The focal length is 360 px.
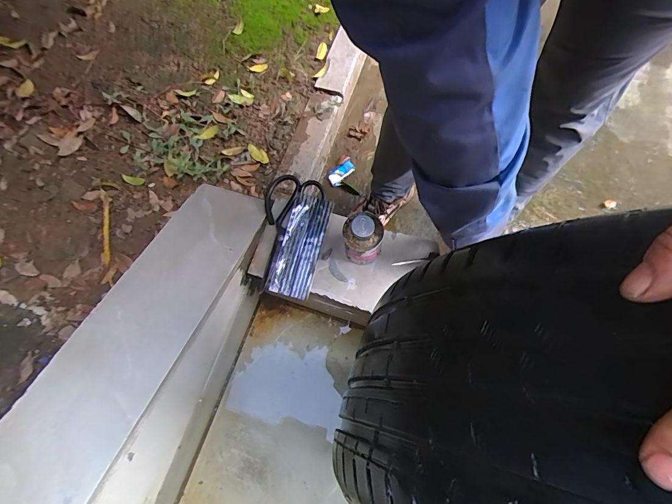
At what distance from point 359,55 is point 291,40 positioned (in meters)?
0.231

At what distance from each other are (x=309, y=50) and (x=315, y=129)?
0.313m

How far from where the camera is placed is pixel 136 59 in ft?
3.589

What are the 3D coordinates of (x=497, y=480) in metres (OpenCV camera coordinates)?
(0.077, 0.109, 0.172)

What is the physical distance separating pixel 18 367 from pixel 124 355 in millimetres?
400

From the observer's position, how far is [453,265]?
27.3cm

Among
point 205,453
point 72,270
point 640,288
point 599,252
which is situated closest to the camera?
point 640,288

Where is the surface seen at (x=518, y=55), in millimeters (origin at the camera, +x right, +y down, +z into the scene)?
(148, -159, 292)

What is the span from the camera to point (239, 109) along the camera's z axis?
1.074 meters

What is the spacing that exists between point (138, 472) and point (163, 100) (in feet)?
3.182

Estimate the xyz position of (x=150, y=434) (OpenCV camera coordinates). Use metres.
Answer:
(-0.242, 0.238, 0.471)

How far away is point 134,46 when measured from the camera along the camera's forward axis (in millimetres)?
1117

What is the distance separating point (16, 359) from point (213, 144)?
0.664 metres

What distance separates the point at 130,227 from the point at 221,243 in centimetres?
41.7

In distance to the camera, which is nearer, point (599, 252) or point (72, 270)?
point (599, 252)

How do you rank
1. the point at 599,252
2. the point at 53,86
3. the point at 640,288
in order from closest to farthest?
the point at 640,288 < the point at 599,252 < the point at 53,86

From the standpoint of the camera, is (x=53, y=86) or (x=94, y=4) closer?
(x=53, y=86)

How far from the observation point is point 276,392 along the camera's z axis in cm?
67.0

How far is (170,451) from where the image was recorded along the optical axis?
1.746 ft

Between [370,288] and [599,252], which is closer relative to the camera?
[599,252]

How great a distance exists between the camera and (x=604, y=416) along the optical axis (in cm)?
15.7

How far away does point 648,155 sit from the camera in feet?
3.570

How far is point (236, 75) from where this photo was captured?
1108 millimetres
